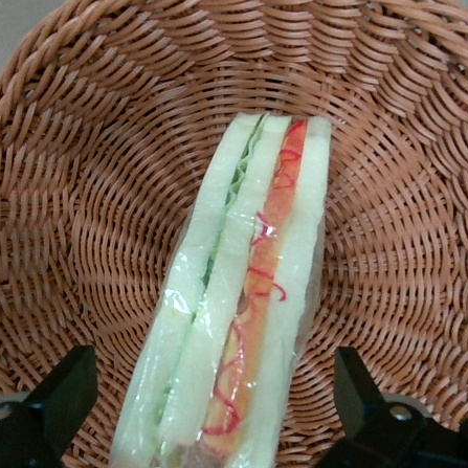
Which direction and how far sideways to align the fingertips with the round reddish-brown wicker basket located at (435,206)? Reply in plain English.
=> To line the gripper up with the round reddish-brown wicker basket located at (435,206), it needs to move 4.2 inches to the right.
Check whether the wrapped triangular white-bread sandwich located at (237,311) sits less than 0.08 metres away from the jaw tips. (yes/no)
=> yes
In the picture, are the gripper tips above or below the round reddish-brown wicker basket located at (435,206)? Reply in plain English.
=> In the picture, the gripper tips are below the round reddish-brown wicker basket located at (435,206).
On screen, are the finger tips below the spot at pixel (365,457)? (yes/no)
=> No.
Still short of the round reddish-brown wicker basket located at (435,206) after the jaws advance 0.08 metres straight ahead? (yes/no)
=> no
